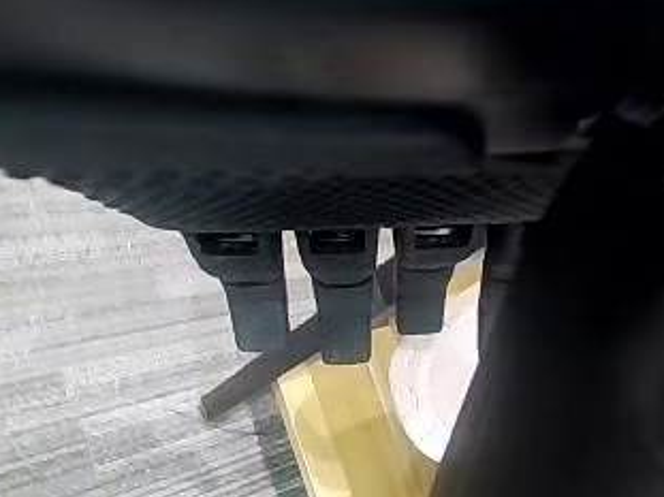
Operator: The spot at pixel (152, 69) nearer to the lens than the spot at pixel (1, 261)? Yes or no?
Robot: yes
Operator: When you look at this photo, can you tell me which of the two, the spot at pixel (146, 178) or the spot at pixel (65, 235), is positioned farther away from the camera that took it?
Robot: the spot at pixel (65, 235)
Operator: Is the spot at pixel (30, 71) less than 10 centimetres out from the lens? Yes or no?
Robot: yes
Operator: please estimate depth for the spot at pixel (137, 52)
Roughly is fine. Write numbers in words.
Robot: six centimetres
Operator: What's the camera's distance to the spot at pixel (487, 348)? Roughly is fine. Write numbers in words.
Robot: eight centimetres
Operator: Could you work out the distance between the spot at pixel (487, 348) and the spot at pixel (146, 178)? Roughly is fine. Write numbers in words.
Robot: four centimetres
